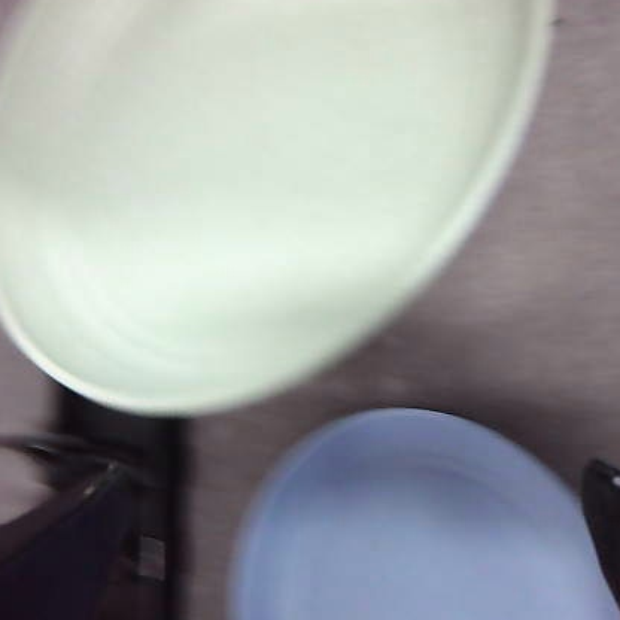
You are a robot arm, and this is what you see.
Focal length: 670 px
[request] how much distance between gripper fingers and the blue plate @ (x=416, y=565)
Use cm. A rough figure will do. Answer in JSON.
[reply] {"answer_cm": 21}
